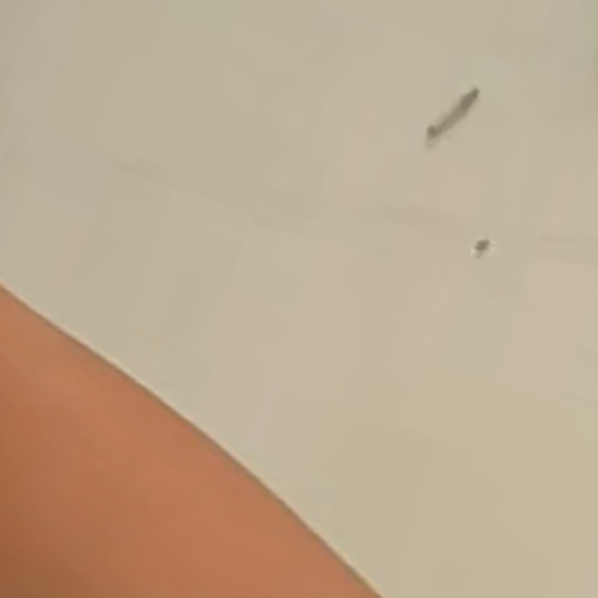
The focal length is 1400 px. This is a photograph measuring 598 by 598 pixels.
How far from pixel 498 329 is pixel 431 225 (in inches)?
4.07

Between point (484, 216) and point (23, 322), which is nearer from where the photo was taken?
point (23, 322)

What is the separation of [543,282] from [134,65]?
399 millimetres

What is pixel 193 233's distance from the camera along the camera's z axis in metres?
1.192

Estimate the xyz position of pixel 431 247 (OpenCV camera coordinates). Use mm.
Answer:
(111, -43, 1170)

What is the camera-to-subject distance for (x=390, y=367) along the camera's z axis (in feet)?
3.889

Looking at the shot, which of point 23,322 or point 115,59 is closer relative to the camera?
point 23,322

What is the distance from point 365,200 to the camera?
46.54 inches

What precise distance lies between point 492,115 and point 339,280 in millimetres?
199

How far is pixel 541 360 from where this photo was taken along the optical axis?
1149mm

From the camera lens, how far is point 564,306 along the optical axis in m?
1.140

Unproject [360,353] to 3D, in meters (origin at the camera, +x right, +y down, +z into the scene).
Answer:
(0.053, 0.047, 1.189)

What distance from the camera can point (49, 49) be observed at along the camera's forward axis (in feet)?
3.972

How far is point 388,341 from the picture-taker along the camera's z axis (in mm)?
1185

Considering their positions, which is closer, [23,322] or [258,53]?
[23,322]

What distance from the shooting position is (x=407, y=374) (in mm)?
1183

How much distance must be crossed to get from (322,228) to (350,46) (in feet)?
0.639

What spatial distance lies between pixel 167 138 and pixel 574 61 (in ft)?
1.203

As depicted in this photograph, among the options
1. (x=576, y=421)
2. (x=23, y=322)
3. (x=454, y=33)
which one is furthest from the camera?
(x=454, y=33)

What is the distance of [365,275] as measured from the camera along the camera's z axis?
1.182 meters

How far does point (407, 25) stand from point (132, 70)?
25.4 cm

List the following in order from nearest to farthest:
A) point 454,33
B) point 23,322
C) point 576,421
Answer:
point 23,322 < point 576,421 < point 454,33

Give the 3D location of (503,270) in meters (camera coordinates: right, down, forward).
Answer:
(0.170, -0.024, 1.162)
